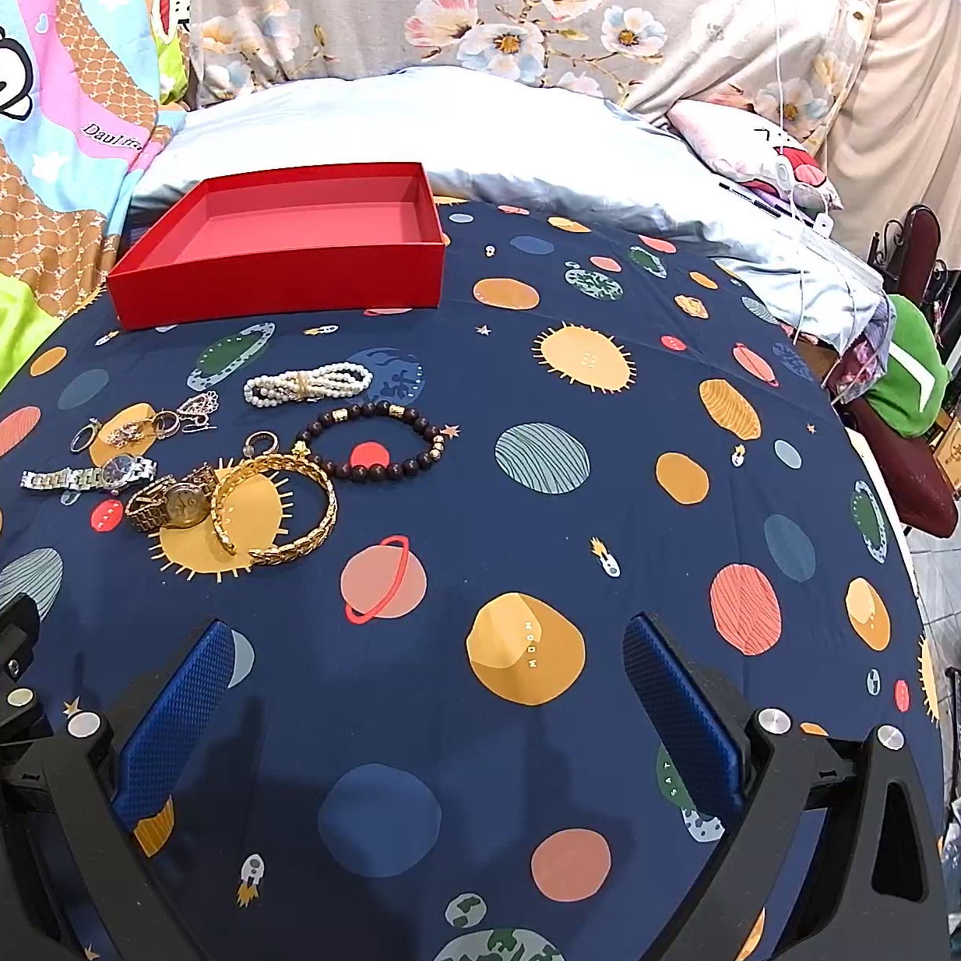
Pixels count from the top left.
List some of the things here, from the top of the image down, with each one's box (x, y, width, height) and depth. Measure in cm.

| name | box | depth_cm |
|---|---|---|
| white pillow | [668, 100, 174, 113] | 69.3 |
| red box | [107, 163, 338, 166] | 39.3 |
| white pearl bracelet | [244, 362, 129, 46] | 26.3 |
| dark beaded bracelet | [296, 400, 149, 84] | 22.6 |
| ring | [151, 410, 30, 30] | 24.1 |
| gold bangle | [211, 452, 126, 113] | 19.2 |
| silver wristwatch | [20, 454, 137, 41] | 21.2 |
| gold wristwatch | [125, 465, 92, 68] | 19.4 |

